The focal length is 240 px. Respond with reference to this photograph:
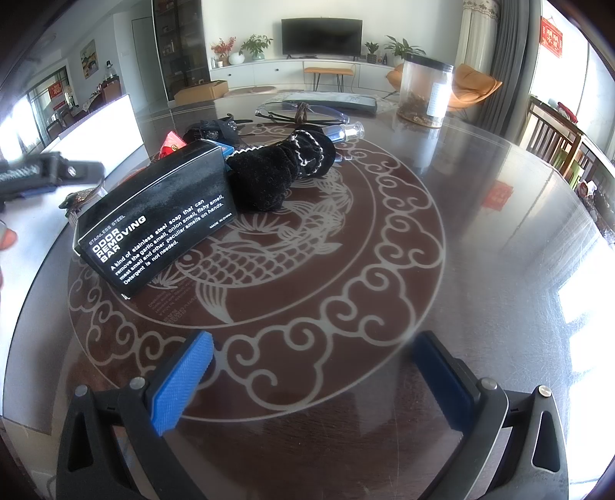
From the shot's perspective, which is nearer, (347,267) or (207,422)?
(207,422)

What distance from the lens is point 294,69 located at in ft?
6.461

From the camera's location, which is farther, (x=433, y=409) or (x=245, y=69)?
(x=245, y=69)

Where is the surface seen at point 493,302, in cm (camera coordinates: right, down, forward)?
(12.3, 2.6, 12.4)

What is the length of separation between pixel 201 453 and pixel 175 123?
47.6 cm

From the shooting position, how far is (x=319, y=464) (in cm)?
7.8

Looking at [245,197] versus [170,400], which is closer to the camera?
[170,400]

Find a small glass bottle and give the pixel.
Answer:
(346, 133)

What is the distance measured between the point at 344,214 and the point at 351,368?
0.106 meters

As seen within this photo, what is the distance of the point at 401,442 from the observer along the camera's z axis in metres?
0.082

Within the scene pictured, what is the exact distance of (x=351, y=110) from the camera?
0.319 m

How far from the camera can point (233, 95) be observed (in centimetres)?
204.8

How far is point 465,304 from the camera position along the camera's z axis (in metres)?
0.124

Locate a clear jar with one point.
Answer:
(425, 90)

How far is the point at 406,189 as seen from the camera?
0.190 m

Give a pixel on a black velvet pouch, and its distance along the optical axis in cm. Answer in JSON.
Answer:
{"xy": [277, 173], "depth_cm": 14.7}

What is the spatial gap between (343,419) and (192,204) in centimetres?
14.5

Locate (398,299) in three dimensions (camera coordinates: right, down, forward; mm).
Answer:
(49, 20, 128)

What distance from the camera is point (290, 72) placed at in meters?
2.006

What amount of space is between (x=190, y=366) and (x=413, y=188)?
0.689ft
